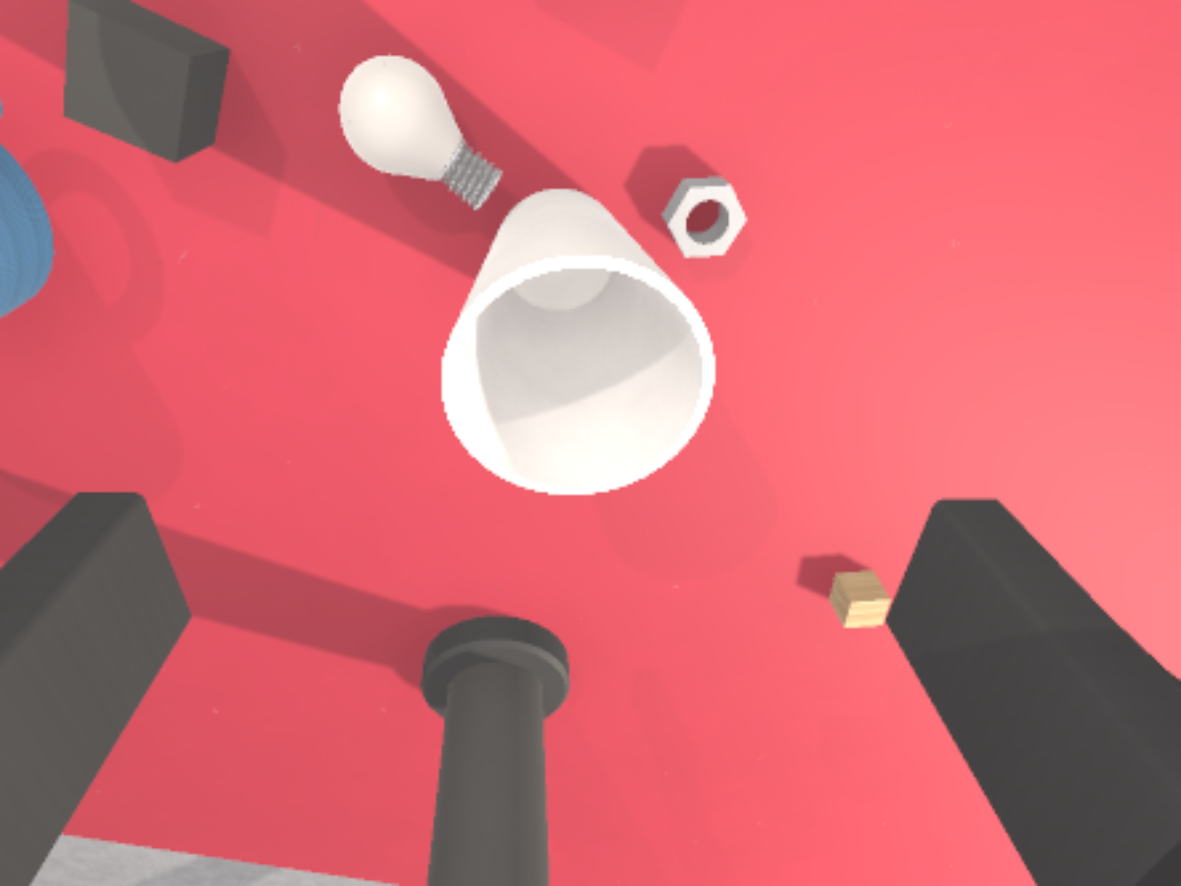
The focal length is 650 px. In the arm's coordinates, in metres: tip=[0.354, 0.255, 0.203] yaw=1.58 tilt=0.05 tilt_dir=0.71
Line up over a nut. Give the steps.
Nut: pixel (719, 230)
Going straight down, the gripper lands at: (528, 226)
Error right in the image ≈ 0.074 m
Error up in the image ≈ -0.011 m
Image right, in the arm's axes = (cos(yaw), sin(yaw)) = (cos(1.58), sin(1.58)) = (-0.009, 1.000)
Image up, in the arm's axes = (-sin(yaw), cos(yaw)) = (-1.000, -0.009)
Move = error right × image right + error up × image up = 0.074 × (-0.009, 1.000) + (-0.011) × (-1.000, -0.009) = (0.010, 0.074) m
Goal = tip + move = (0.354, 0.255) + (0.010, 0.074) = (0.364, 0.329) m
Length of the move = √(0.010² + 0.074²) = 0.075 m
Lined up before moving (within 0.02 m)? 0.075 ≥ 0.02, so no
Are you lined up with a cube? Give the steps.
Cube: pixel (860, 599)
Going straight down, the gripper lands at: (528, 226)
Error right in the image ≈ 0.181 m
Error up in the image ≈ -0.208 m
Image right, in the arm's axes = (cos(yaw), sin(yaw)) = (cos(1.58), sin(1.58)) = (-0.009, 1.000)
Image up, in the arm's axes = (-sin(yaw), cos(yaw)) = (-1.000, -0.009)
Move = error right × image right + error up × image up = 0.181 × (-0.009, 1.000) + (-0.208) × (-1.000, -0.009) = (0.206, 0.183) m
Goal = tip + move = (0.354, 0.255) + (0.206, 0.183) = (0.560, 0.438) m
Length of the move = √(0.206² + 0.183²) = 0.276 m
Lined up (within 0.02 m)? 0.276 ≥ 0.02, so no
